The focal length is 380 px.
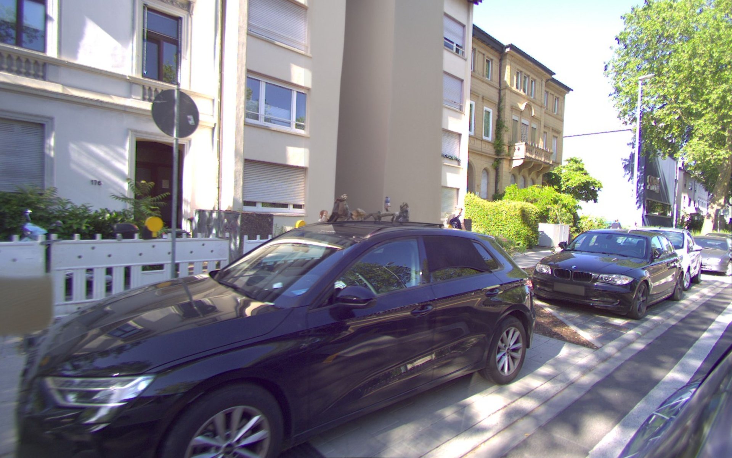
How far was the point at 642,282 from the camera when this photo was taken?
598cm

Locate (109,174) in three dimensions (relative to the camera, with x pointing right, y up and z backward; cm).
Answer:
(-707, 136, -1066)

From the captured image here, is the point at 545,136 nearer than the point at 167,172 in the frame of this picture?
No

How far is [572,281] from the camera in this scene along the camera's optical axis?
20.9ft

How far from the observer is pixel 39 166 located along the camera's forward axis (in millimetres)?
9789

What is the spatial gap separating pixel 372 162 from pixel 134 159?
9.24 metres

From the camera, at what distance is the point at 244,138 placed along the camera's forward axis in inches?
484

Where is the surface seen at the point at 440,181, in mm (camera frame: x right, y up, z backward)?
(3991, 2067, -19021)

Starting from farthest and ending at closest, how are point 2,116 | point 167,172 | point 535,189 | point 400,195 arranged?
point 535,189
point 400,195
point 167,172
point 2,116

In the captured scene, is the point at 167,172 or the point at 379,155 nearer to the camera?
the point at 167,172

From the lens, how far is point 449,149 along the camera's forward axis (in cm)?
1967

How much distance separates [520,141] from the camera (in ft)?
83.1

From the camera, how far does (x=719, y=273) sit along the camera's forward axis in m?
13.1

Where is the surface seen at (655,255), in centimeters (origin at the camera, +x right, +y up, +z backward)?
(526, -53, -676)

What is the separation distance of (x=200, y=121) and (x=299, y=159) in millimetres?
8555

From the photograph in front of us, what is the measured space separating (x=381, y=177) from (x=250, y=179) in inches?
257

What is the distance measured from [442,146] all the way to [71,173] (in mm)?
15278

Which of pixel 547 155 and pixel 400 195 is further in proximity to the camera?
pixel 547 155

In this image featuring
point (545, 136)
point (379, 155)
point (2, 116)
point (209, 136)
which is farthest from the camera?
point (545, 136)

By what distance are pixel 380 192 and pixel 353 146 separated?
2517mm

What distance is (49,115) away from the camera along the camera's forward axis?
9724 millimetres

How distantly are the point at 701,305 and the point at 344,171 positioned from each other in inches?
464

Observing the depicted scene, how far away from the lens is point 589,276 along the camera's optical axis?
6.27 m
